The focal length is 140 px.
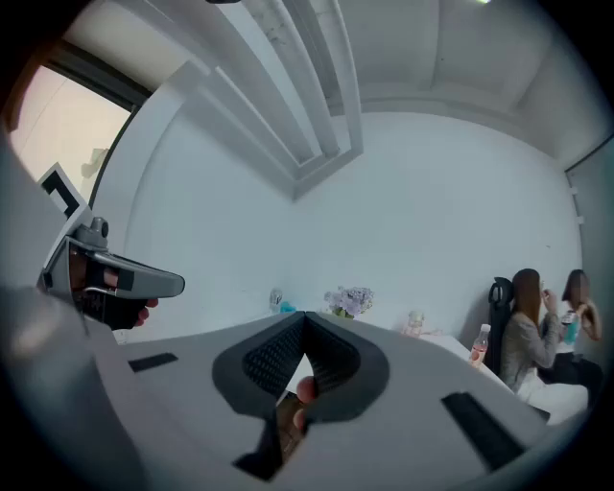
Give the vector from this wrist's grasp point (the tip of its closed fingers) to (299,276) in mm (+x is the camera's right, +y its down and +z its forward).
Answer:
(-50, 187, 910)

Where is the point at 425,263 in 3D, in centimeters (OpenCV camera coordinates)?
(71.1, 12.2, 73.3)

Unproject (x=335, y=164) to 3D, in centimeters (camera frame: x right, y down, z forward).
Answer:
(21.6, -61.8, 104.9)

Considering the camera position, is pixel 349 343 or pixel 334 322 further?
pixel 334 322

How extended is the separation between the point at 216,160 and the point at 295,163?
0.76 meters

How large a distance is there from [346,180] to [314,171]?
0.946ft

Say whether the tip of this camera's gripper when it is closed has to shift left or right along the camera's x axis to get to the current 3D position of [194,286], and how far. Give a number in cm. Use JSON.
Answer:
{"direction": "left", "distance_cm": 42.2}

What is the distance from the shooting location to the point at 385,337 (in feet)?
0.23

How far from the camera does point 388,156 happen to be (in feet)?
2.97

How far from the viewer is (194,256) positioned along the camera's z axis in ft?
1.51

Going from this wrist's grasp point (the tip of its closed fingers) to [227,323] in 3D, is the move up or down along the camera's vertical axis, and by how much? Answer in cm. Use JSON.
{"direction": "down", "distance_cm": 33.8}

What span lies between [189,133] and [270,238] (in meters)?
0.68

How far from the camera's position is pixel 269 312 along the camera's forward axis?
0.89m

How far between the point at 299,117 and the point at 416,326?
142.7 centimetres

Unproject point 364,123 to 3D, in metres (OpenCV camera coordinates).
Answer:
(0.493, -1.051, 1.011)

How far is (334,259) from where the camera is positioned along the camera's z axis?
947 millimetres

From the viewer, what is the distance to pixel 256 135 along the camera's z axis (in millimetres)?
688

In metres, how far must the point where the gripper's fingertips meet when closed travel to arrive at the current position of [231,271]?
0.63

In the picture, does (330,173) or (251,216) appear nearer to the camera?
(251,216)

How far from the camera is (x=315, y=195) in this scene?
3.515 ft

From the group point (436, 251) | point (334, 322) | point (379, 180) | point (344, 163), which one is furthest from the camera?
point (344, 163)

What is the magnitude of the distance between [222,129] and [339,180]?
0.81m

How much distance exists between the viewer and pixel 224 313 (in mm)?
583

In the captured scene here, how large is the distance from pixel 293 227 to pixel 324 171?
51.4 cm

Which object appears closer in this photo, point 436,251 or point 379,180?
point 436,251

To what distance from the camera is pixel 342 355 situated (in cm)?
7.0

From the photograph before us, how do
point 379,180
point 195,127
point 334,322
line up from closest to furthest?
1. point 334,322
2. point 195,127
3. point 379,180
